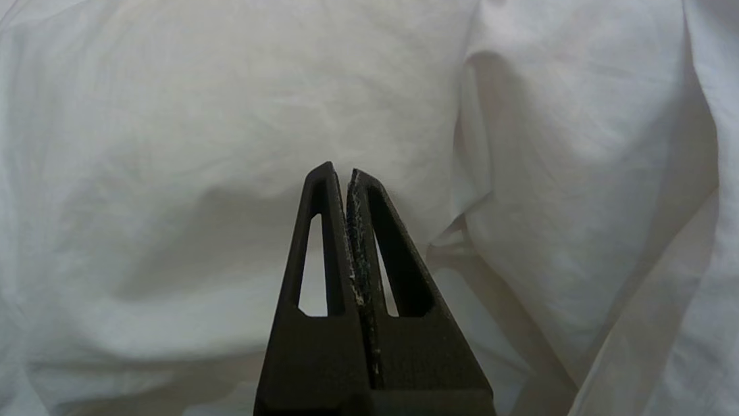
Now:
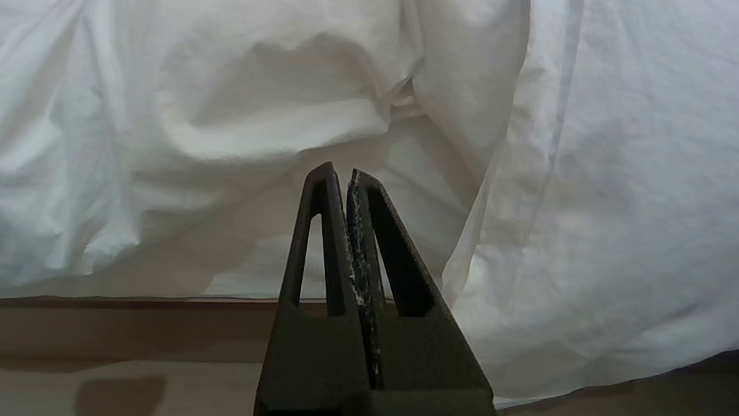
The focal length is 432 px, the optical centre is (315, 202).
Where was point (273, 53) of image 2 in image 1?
[244, 199]
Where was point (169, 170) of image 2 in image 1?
[88, 361]
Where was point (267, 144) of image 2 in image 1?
[238, 326]
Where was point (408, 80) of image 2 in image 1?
[459, 216]
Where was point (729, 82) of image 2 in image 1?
out of view
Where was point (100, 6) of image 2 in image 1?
out of view
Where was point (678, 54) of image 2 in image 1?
out of view
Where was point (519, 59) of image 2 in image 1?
[663, 218]
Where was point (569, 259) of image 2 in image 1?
out of view
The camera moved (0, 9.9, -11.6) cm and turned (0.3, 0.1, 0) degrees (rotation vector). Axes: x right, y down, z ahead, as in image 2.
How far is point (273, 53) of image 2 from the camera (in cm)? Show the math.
In image 1: (244, 199)
Lens distortion: small
With the camera's turn undone = (244, 199) rotated by (-0.3, -0.1, 0) degrees = (243, 201)
Disparity in y = 201 − 53 = 148 px
Pixels from centre = 201 − 202 = -1 px
Depth = (focal length × move down − pixels from centre × move ahead) / disparity = (432 × 9.9 − (-1) × (-11.6)) / 148 = (4276.8 − 11.6) / 148 = 4265.2 / 148 = 28.8 cm
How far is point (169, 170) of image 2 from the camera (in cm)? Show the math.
In image 1: (88, 361)
Lens distortion: small
With the camera's turn undone = (88, 361) rotated by (-0.3, -0.1, 0) degrees = (87, 364)
Disparity in y = 364 − 170 = 194 px
Pixels from centre = 364 − 202 = 162 px
Depth = (focal length × move down − pixels from centre × move ahead) / disparity = (432 × 9.9 − 162 × (-11.6)) / 194 = (4276.8 − (-1879.2)) / 194 = 6156 / 194 = 31.7 cm
